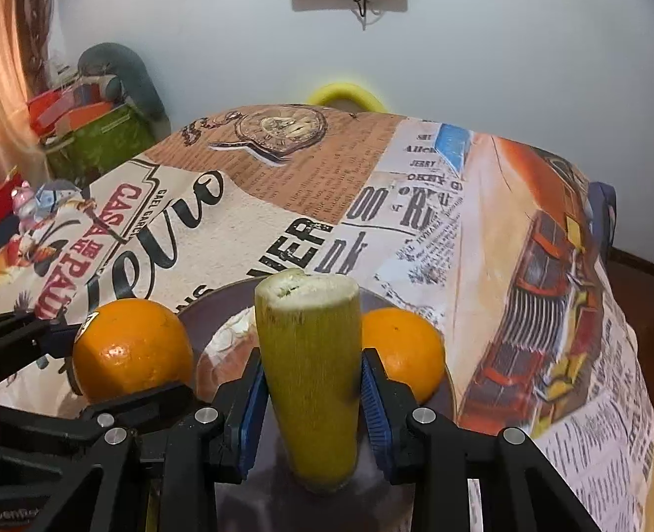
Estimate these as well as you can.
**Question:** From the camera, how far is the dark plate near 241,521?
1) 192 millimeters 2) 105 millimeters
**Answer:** 2) 105 millimeters

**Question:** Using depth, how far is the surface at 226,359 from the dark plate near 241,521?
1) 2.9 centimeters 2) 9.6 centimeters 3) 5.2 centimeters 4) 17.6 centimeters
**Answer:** 2) 9.6 centimeters

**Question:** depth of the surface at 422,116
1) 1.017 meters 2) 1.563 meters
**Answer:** 1) 1.017 meters

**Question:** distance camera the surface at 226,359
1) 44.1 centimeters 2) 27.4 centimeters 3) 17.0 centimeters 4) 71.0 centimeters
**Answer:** 3) 17.0 centimeters

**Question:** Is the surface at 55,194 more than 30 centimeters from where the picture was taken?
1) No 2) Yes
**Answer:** 2) Yes

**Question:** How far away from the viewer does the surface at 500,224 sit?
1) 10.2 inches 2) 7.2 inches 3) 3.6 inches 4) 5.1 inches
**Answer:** 1) 10.2 inches

